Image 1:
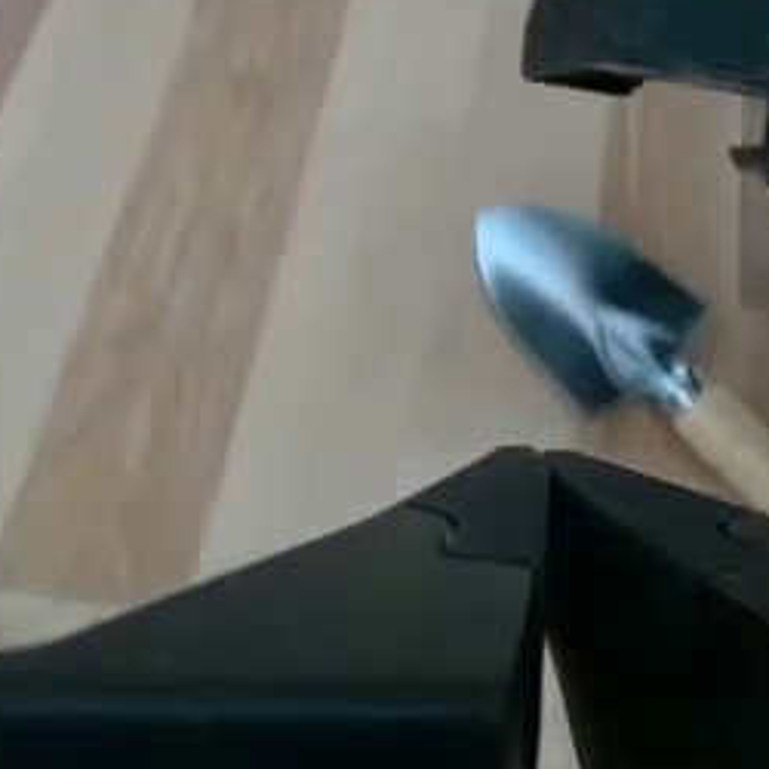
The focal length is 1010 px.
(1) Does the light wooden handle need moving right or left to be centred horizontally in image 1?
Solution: left
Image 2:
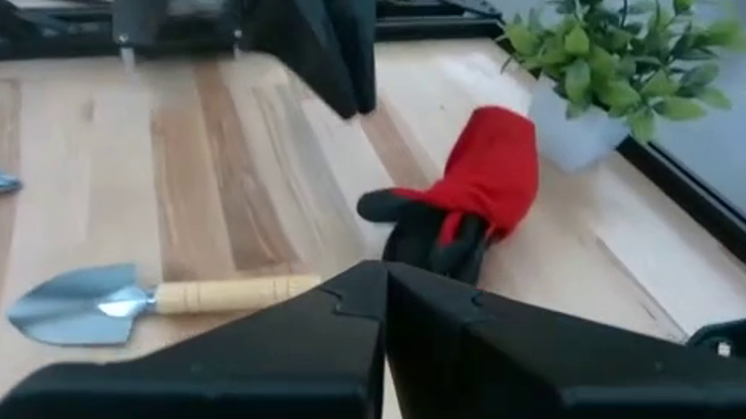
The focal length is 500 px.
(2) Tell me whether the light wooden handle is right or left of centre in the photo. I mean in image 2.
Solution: left
